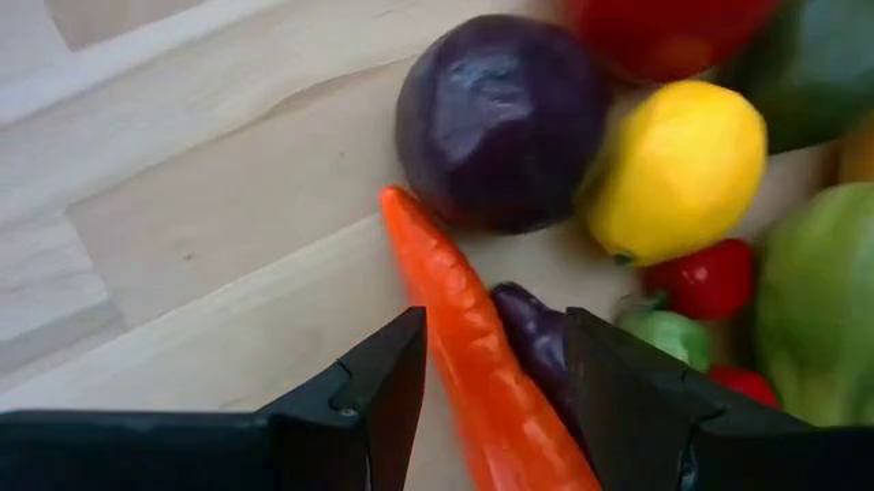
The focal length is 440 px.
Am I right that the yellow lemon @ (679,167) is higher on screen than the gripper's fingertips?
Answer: Yes
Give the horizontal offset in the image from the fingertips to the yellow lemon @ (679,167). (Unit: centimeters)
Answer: Right: 6.4 cm
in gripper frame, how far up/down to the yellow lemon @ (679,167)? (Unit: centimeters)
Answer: Up: 3.3 cm
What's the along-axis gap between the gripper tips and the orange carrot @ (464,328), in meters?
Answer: 0.026 m
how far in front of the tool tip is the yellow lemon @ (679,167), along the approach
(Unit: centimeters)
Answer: 4.1 cm
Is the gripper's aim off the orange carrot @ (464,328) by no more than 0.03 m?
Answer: Yes
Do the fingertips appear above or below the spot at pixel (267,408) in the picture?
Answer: Above
